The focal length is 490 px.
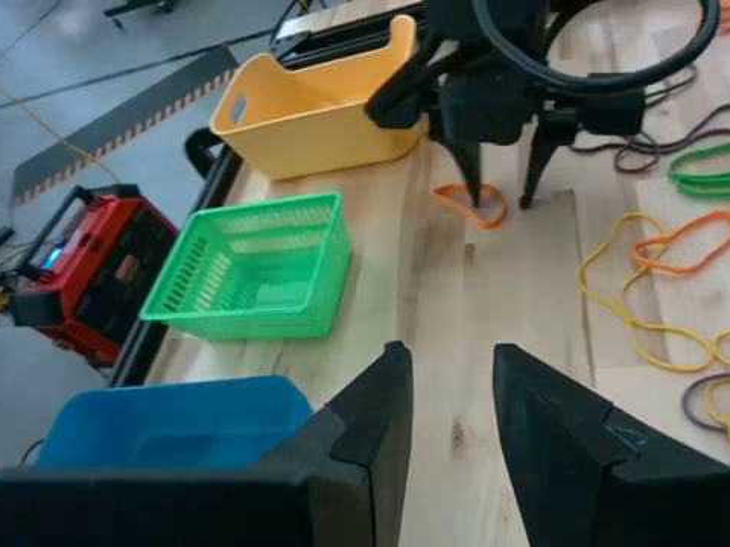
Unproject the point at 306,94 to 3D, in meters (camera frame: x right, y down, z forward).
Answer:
(-0.066, -0.206, 0.577)

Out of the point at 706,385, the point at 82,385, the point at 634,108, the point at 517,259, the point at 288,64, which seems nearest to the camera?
the point at 706,385

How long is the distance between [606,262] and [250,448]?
281 mm

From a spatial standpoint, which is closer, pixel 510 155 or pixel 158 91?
pixel 510 155

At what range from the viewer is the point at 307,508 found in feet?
0.117

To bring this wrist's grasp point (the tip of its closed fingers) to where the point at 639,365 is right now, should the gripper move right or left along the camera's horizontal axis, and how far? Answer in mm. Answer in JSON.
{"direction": "right", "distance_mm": 144}

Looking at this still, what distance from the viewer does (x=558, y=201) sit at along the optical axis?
376 millimetres

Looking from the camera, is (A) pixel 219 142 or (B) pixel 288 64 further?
(B) pixel 288 64

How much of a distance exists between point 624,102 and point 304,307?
0.242m

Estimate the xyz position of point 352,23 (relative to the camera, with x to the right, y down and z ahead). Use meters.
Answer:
(-0.016, -0.334, 0.661)

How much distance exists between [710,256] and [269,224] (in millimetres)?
337

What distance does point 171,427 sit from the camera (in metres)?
0.374

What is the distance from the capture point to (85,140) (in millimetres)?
2979

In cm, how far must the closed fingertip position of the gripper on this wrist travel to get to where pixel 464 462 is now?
20.7

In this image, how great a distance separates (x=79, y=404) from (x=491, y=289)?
0.298 m

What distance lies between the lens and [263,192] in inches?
21.06

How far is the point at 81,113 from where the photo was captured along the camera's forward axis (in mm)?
3260

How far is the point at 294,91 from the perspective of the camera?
57.6 cm

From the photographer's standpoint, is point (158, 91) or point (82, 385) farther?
point (158, 91)

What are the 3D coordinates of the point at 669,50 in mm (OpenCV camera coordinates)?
(279, -205, 426)

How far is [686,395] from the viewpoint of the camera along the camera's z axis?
0.258 metres

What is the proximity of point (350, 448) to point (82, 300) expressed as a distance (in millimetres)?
1656

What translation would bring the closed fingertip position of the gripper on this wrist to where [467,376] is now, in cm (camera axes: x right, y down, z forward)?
(4.8, 4.8, 21.2)

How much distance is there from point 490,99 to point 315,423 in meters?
0.254

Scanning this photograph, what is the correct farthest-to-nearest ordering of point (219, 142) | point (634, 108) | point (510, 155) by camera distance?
point (219, 142) → point (510, 155) → point (634, 108)

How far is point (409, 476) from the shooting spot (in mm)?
297

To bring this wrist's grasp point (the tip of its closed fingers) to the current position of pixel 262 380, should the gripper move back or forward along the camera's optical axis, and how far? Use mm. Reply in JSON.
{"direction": "forward", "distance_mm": 194}
